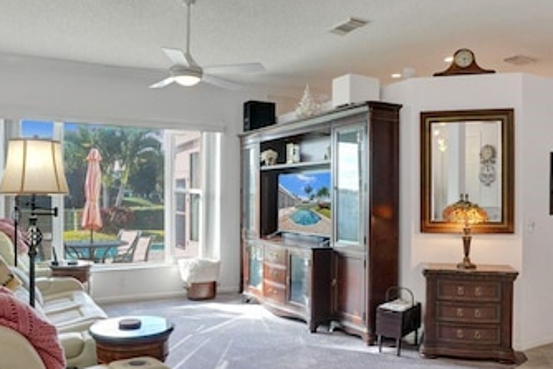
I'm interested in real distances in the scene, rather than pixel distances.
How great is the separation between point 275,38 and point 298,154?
4.92ft

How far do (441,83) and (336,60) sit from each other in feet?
4.50

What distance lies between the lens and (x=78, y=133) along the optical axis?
5.94 meters

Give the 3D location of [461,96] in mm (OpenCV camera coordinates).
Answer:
(1618, -769, 4455)

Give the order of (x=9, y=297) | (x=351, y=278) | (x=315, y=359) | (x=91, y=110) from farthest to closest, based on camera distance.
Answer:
(x=91, y=110) → (x=351, y=278) → (x=315, y=359) → (x=9, y=297)

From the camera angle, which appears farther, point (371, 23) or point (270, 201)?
point (270, 201)

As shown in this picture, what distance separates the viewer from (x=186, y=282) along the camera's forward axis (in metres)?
6.13

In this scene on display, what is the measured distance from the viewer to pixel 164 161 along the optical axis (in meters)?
6.49

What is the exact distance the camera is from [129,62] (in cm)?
559

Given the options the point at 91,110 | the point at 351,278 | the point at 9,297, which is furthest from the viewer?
the point at 91,110

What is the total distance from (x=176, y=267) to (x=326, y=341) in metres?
2.56

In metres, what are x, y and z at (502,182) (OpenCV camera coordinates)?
(1.94, -0.01, 4.35)

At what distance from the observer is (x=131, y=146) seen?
6.24m

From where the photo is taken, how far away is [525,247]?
14.2 feet

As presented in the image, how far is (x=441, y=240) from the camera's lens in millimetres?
4499

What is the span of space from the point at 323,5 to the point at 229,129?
9.71ft

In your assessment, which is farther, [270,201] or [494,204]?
[270,201]

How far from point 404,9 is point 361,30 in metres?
0.57

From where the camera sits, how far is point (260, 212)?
6.05m

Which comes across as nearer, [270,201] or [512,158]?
[512,158]

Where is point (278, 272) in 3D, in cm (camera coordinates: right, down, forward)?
(2, 95, 545)

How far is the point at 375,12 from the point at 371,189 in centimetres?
149

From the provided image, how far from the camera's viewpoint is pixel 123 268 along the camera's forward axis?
6045mm
